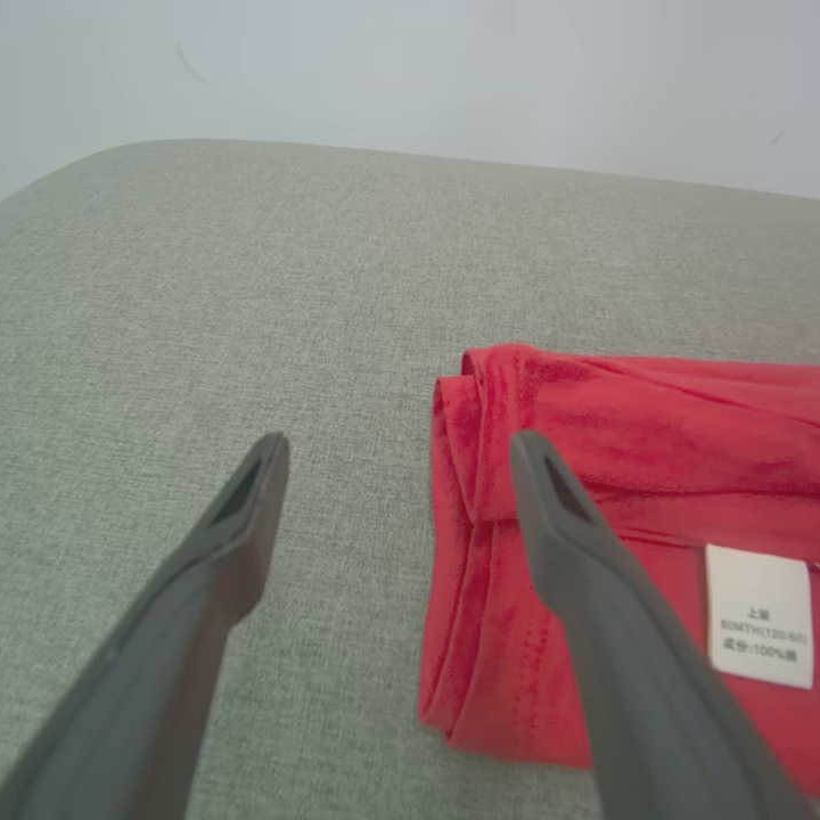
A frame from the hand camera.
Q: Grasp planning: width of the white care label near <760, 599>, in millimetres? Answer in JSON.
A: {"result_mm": 28}
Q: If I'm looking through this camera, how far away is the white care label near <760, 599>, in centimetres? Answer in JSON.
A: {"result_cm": 14.4}
